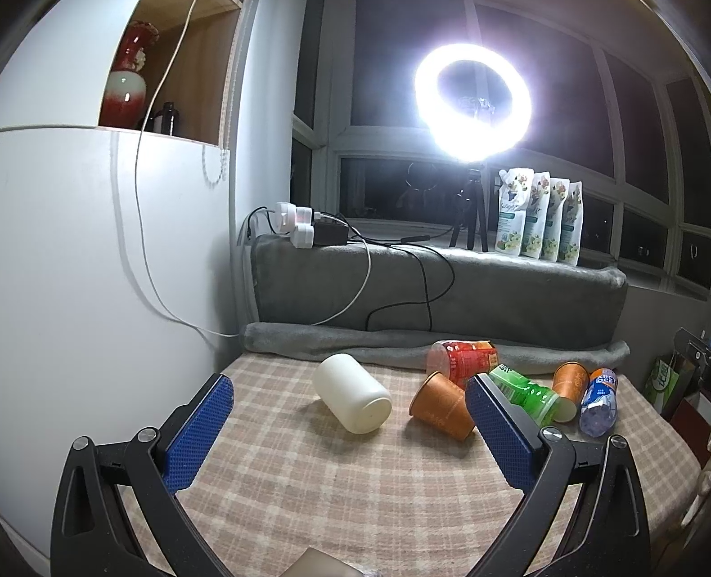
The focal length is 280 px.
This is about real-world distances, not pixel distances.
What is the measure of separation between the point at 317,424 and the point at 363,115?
1.20m

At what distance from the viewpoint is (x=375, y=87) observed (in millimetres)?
1012

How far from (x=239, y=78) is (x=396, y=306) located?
560mm

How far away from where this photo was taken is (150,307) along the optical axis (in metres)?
0.31

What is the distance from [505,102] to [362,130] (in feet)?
2.44

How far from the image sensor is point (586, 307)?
42.3 cm

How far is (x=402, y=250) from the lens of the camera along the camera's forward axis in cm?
47.3

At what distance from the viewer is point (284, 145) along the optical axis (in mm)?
676

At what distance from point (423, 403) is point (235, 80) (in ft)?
2.16

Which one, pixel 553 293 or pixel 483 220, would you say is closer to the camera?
pixel 553 293

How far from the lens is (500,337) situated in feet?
1.55

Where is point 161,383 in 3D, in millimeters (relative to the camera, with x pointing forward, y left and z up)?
(325, 293, -142)

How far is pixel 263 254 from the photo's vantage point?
500mm

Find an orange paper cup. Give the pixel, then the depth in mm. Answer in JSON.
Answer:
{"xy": [441, 411], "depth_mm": 299}

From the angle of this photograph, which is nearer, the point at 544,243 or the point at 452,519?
the point at 452,519

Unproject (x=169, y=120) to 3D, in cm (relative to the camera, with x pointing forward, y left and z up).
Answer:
(39.5, 37.8, 35.1)

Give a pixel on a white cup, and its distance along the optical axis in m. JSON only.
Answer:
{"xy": [353, 393], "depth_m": 0.303}

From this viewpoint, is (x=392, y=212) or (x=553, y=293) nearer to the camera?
(x=553, y=293)

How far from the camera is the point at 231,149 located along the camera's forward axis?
17.92 inches
